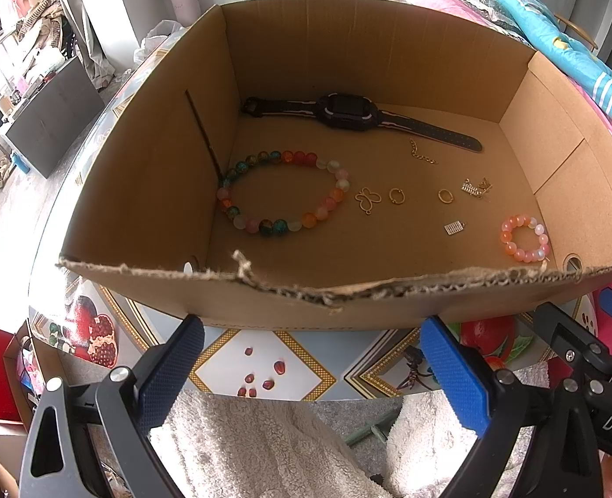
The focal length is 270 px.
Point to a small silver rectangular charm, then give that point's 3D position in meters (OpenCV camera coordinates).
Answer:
(454, 228), at (0.107, -0.015, 0.174)

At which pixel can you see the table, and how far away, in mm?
[265,358], 149 mm

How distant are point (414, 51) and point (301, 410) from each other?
0.37 metres

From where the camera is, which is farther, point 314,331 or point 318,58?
point 318,58

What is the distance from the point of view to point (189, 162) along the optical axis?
13.2 centimetres

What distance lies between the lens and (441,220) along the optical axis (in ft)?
0.58

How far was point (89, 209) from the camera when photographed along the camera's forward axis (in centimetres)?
6.3

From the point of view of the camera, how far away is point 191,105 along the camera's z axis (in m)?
0.13

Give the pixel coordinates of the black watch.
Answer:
[349,111]

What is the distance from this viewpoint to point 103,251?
70mm

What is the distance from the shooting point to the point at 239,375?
146mm

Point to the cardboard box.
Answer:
(353, 306)

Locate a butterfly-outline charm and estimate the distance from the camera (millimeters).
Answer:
(368,200), 182 millimeters

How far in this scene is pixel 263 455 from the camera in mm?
194

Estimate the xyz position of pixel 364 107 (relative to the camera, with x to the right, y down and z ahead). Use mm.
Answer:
(49, -120, 203)

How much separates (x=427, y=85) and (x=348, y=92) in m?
0.08

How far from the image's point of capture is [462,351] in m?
0.08

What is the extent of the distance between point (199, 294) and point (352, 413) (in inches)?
23.66

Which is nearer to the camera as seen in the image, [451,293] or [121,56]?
[451,293]

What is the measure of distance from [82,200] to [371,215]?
16.3cm

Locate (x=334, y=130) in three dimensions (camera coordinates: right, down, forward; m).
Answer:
(0.024, -0.099, 0.210)

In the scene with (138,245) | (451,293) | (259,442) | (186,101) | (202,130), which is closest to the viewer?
(451,293)

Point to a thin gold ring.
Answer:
(397, 196)
